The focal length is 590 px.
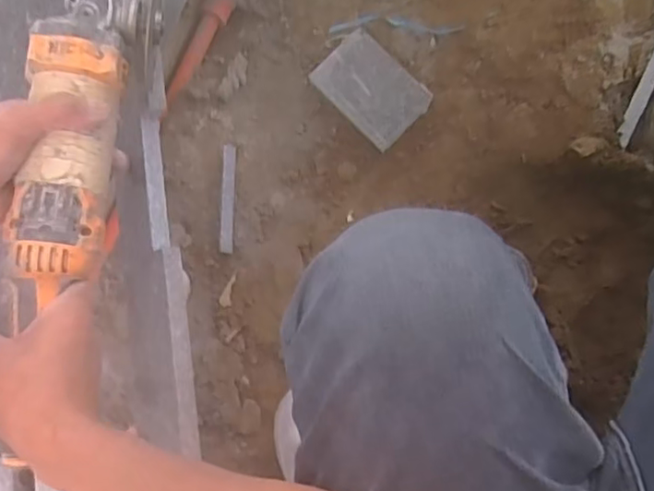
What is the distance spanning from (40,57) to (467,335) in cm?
36.7

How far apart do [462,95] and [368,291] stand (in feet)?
1.49

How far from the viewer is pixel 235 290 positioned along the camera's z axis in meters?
0.67

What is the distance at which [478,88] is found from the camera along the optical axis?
26.38 inches

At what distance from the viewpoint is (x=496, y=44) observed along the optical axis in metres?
0.67

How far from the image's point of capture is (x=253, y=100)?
27.29 inches

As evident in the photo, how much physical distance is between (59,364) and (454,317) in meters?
0.26

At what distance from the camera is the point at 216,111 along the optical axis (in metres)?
0.68

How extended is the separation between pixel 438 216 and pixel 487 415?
0.10 metres

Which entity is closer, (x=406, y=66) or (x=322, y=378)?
(x=322, y=378)

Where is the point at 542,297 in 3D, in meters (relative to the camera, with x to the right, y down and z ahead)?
(0.241, 0.058, 0.662)

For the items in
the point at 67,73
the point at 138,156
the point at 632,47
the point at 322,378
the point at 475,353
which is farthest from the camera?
the point at 632,47

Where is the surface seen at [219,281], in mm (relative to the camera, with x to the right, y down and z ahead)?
(-121, 41, 670)

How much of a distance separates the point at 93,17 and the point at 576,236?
52.2cm

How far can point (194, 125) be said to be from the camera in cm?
68.3

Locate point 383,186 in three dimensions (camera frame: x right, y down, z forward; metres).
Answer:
(0.064, -0.067, 0.678)

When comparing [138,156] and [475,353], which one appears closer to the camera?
[475,353]

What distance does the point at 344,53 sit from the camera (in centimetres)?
68.3

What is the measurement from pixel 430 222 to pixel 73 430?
24.0 cm

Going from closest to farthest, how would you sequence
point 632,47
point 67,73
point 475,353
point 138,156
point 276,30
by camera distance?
point 475,353 < point 67,73 < point 138,156 < point 632,47 < point 276,30

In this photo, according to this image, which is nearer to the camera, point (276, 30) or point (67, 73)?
point (67, 73)

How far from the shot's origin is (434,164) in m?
0.68

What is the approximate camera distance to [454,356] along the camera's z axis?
0.910 ft
